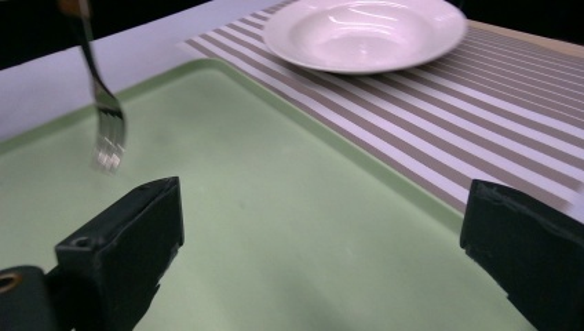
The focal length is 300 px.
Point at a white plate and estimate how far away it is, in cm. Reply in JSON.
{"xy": [364, 37], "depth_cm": 35.9}
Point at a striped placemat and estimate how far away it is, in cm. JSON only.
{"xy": [471, 116], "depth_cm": 25.4}
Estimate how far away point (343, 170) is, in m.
0.224
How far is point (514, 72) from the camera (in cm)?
29.2
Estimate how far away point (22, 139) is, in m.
0.281
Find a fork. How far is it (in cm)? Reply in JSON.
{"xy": [108, 152], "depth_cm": 26.9}
